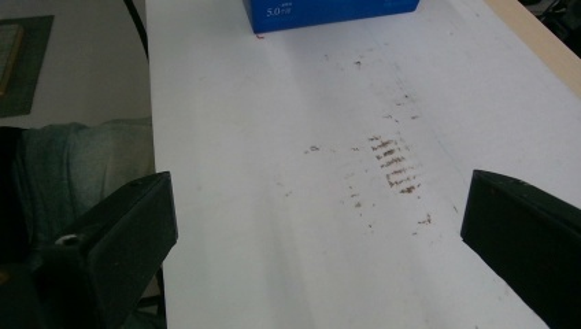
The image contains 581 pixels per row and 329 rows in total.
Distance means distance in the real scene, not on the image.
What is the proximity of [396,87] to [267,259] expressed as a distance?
10.02 inches

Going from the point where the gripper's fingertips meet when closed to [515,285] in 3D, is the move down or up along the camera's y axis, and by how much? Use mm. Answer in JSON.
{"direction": "down", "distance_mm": 25}

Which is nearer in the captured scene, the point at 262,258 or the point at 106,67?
the point at 262,258

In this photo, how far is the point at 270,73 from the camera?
36.8 cm

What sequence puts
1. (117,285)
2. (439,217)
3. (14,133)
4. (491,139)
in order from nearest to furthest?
(117,285) < (439,217) < (491,139) < (14,133)

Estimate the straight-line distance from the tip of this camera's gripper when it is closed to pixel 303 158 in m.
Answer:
0.20

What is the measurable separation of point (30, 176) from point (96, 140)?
3.46 inches

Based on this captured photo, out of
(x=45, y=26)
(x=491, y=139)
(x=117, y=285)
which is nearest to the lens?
(x=117, y=285)

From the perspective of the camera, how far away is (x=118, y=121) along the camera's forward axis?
0.47 meters

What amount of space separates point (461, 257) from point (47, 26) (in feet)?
6.12

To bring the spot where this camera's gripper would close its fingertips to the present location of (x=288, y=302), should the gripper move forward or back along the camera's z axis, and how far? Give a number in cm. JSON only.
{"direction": "forward", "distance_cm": 13.0}

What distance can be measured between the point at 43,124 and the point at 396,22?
1.30 meters

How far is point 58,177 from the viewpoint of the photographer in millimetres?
393

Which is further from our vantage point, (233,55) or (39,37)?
(39,37)

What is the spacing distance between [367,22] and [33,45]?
62.31 inches

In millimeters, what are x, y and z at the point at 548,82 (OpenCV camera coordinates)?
(329, -103, 375)

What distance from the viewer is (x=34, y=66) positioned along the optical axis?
1.27 m

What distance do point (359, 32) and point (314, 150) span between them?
207 millimetres

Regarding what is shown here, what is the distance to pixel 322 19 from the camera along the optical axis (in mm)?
412

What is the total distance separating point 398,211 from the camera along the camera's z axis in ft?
0.93

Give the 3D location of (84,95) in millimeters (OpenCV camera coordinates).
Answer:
(-834, -278, 1198)

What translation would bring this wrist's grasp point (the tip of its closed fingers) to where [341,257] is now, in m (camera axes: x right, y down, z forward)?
(0.037, 0.075, 0.149)

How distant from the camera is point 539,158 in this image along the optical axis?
31.9 cm

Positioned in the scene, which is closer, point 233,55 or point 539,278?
point 539,278

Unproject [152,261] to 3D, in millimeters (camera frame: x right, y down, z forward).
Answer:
(-37, 26, 79)

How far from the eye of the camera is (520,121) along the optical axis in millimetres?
343

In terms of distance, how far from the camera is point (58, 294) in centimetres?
5.5
